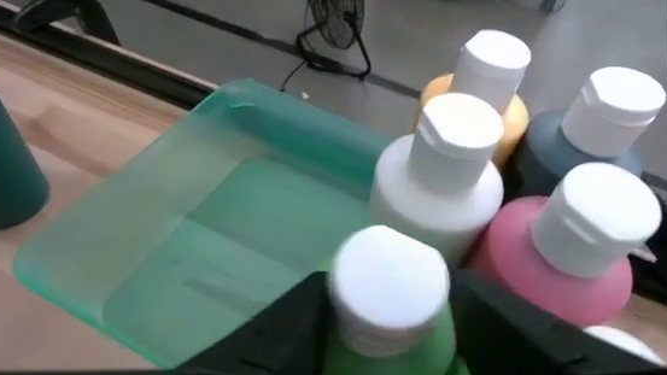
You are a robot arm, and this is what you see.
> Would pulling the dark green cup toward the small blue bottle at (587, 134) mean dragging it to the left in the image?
no
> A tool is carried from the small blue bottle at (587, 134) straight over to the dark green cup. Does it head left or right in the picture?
left
